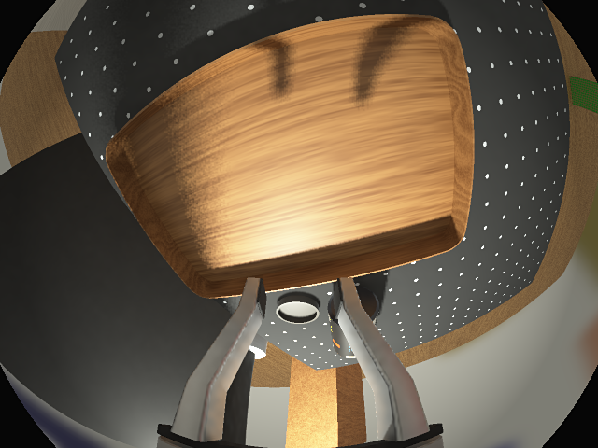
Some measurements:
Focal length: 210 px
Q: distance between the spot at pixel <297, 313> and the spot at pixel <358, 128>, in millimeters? Roughly 270 millimeters
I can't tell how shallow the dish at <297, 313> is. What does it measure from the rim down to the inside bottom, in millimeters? Roughly 9 millimeters
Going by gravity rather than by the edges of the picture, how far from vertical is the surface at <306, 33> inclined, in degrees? Roughly 0°
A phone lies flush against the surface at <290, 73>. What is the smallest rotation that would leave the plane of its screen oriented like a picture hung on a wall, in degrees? Roughly 90°
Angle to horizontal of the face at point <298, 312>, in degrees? Roughly 0°
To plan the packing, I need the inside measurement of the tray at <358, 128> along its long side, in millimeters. Roughly 339 millimeters
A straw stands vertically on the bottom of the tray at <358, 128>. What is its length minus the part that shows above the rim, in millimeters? Roughly 30 millimeters
